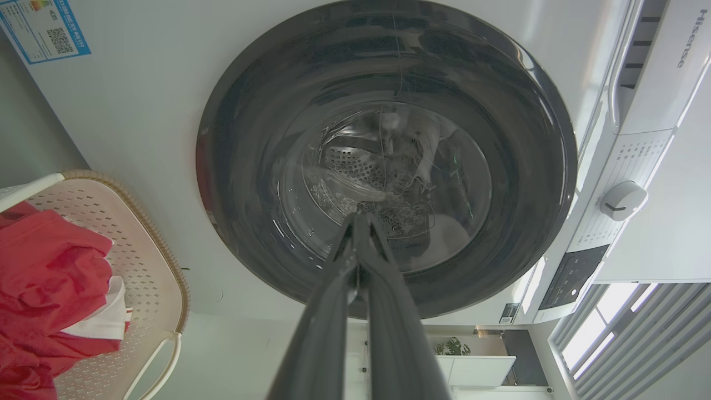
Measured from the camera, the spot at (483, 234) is 39.0 centimeters away.
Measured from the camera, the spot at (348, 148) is 38.3 centimeters away.
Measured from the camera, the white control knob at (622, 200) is 35.3 centimeters away.
